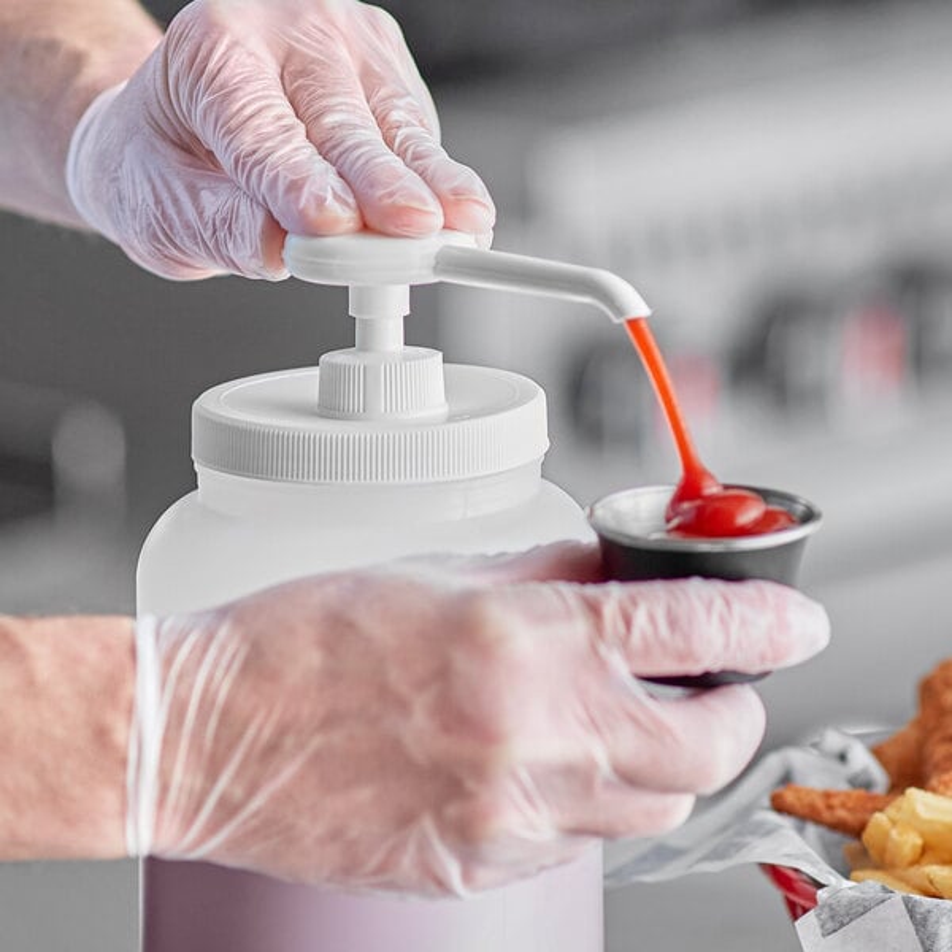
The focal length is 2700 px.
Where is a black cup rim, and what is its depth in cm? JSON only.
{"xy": [732, 543], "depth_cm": 77.3}
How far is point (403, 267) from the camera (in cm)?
83.7
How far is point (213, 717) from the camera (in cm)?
77.0
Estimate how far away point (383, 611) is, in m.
0.772
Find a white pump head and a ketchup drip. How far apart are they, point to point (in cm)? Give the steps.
White pump head: at (386, 308), depth ≈ 86.1 cm
Ketchup drip: at (695, 478), depth ≈ 81.0 cm
Offset in the image plane ≈ 10.9 cm
Depth offset = 86.1 − 81.0 = 5.1 cm
Straight-line distance = √(offset in the image plane² + depth offset²) = √(10.9² + 5.1²) = 12.0 cm
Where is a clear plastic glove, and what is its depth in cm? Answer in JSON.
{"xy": [443, 719], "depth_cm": 76.2}
